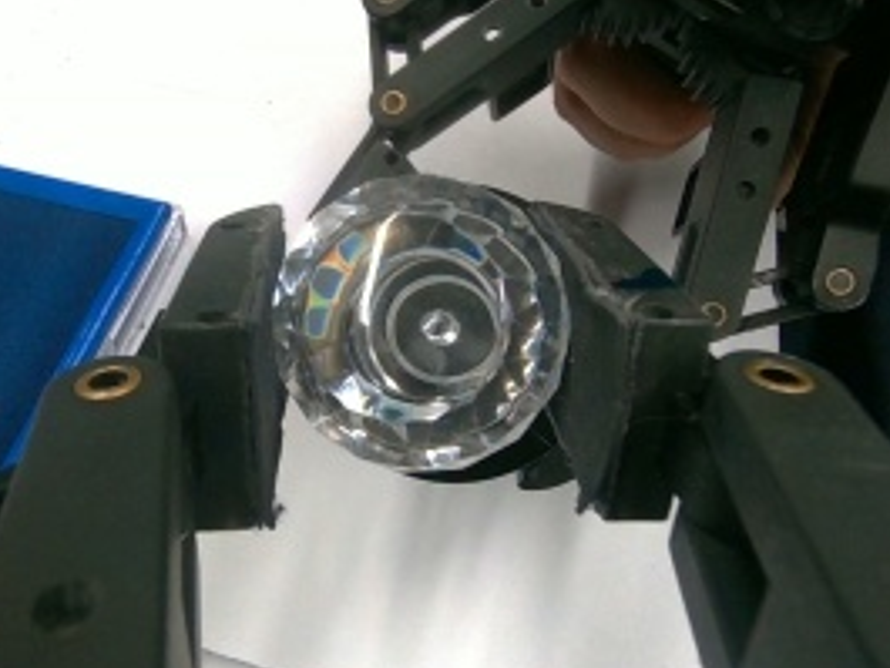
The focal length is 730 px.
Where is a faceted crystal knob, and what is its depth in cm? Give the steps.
Pixel: (418, 303)
Endpoints: (421, 176), (421, 468)
Span in pixels = 468 - 176 = 292 px
Real span ≈ 3.7 cm
Depth = focal length * real span / span in pixels = 730 * 3.7 / 292 = 9.2 cm
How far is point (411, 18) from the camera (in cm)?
15.0
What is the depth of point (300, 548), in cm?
18.9
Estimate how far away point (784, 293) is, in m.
0.137
